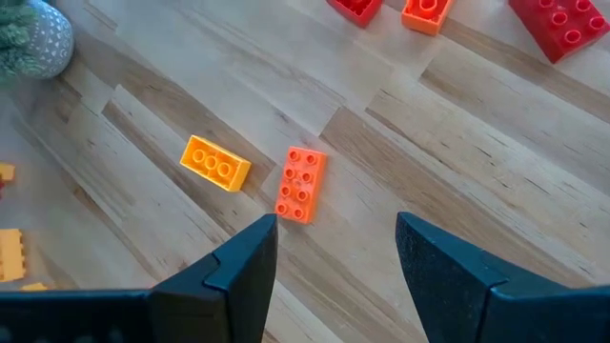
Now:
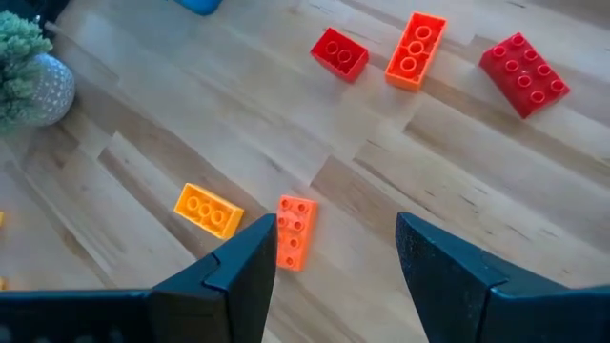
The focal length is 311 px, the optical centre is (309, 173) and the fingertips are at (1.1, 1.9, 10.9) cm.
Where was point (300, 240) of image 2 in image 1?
[308, 192]
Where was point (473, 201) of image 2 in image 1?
[490, 153]
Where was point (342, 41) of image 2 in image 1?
out of view
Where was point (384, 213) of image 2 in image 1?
[396, 166]
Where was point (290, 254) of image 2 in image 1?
[298, 207]
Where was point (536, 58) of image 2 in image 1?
out of view
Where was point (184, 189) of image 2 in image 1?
[189, 141]
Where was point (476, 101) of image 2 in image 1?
[500, 44]
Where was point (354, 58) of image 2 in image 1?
out of view
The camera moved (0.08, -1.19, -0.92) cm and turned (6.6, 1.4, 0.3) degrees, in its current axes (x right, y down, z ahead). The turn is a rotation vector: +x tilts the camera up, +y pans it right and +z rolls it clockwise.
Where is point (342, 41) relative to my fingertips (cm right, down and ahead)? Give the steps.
Same point in image 1: out of view, so can't triangulate
Depth by eye: about 29.7 cm
Right of the camera = (x - centre x) * depth / focal length = (342 - 309) * 29.7 / 311 = 3.2 cm
Down from the camera = (y - centre y) * depth / focal length = (41 - 173) * 29.7 / 311 = -12.6 cm
From the fingertips = (right, down, depth) - fingertips = (3.2, -12.6, 29.7) - (1.1, 1.9, 10.9) = (2.1, -14.5, 18.8) cm
Between the fingers? no
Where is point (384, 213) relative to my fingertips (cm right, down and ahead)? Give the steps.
Same point in image 1: (396, 166)
Lens distortion: small
Without the rotation = (396, 166) rotated by (-6.6, -1.4, -0.3) degrees = (388, 201)
Parallax in y = 201 - 213 = -12 px
Pixels from centre = 201 - 173 = 28 px
Depth = (focal length * move down - pixels from centre * move ahead) / parallax = (311 * (-1.19) - 28 * (-0.92)) / (-12) = (-370.09 - (-25.76)) / (-12) = -344.33 / (-12) = 28.7 cm
Right of the camera = (x - centre x) * depth / focal length = (384 - 309) * 28.7 / 311 = 6.9 cm
Down from the camera = (y - centre y) * depth / focal length = (213 - 173) * 28.7 / 311 = 3.7 cm
From the fingertips = (right, down, depth) - fingertips = (6.9, 3.7, 28.7) - (1.1, 1.9, 10.9) = (5.8, 1.8, 17.8) cm
Between the fingers? no
